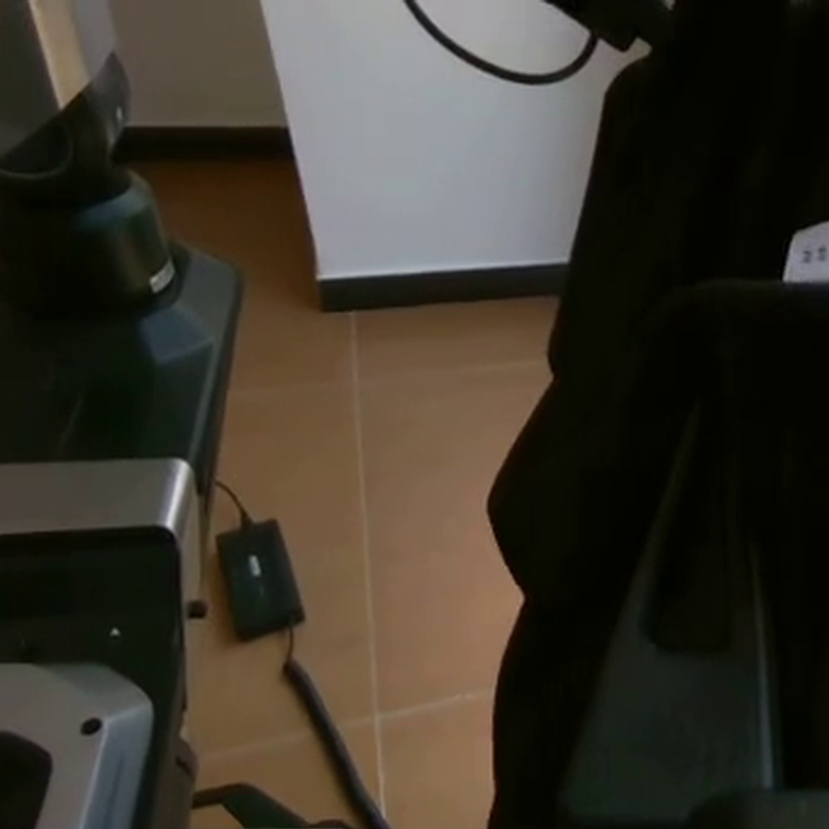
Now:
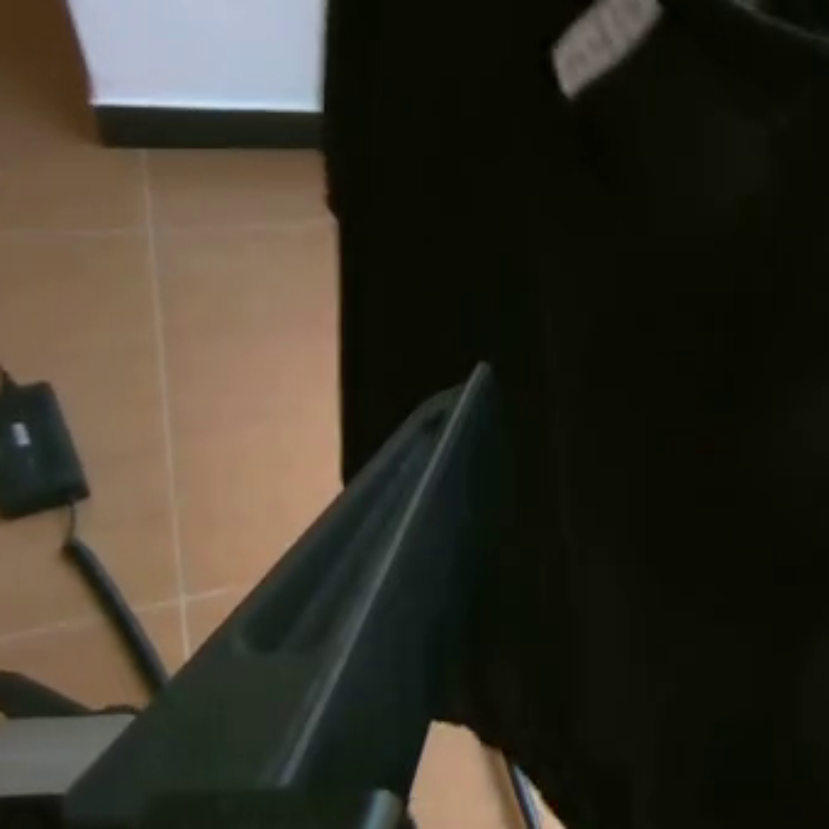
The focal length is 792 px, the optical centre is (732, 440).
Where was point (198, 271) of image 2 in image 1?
[394, 415]
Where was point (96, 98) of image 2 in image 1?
[320, 274]
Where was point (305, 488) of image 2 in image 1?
[488, 616]
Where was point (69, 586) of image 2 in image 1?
[287, 703]
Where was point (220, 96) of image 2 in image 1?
[413, 262]
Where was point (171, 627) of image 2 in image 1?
[368, 744]
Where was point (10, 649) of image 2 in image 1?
[241, 761]
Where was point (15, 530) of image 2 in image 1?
[247, 651]
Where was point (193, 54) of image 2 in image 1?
[394, 231]
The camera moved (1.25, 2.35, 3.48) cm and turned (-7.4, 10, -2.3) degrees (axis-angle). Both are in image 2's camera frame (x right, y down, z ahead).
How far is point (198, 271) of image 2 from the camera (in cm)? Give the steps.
Match in image 1: (394, 415)
Lens distortion: too large to triangulate
Depth ≈ 142.7 cm
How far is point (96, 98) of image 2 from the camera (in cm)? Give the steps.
Match in image 1: (320, 274)
Lens distortion: too large to triangulate
Depth ≈ 151.6 cm
